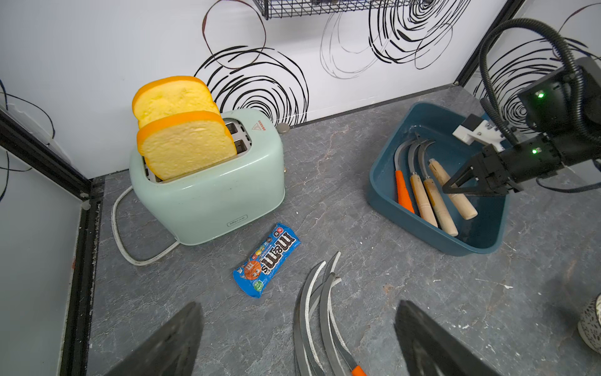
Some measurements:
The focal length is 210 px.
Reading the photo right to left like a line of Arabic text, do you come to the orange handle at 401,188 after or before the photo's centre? before
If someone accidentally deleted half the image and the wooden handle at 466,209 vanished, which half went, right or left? right
